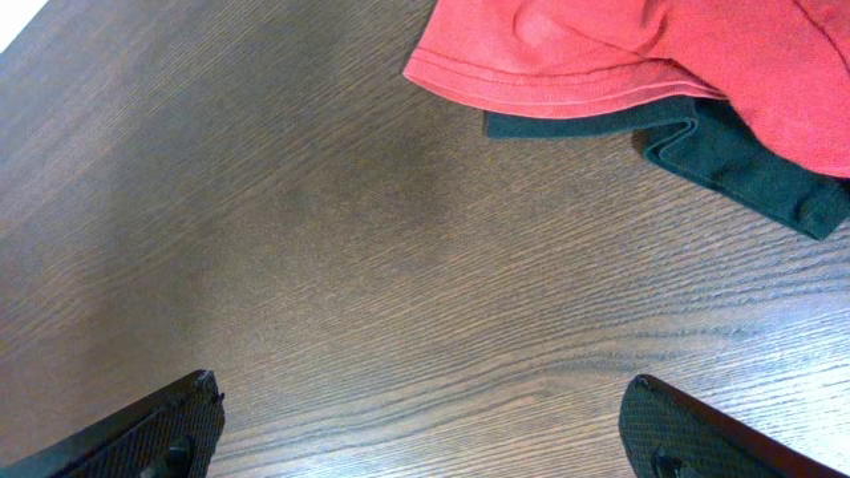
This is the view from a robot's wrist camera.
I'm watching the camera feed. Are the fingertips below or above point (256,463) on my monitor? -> above
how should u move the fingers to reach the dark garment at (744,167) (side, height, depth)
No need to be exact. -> right: 14 cm, up: 2 cm, forward: 11 cm
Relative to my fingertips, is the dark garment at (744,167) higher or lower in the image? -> higher
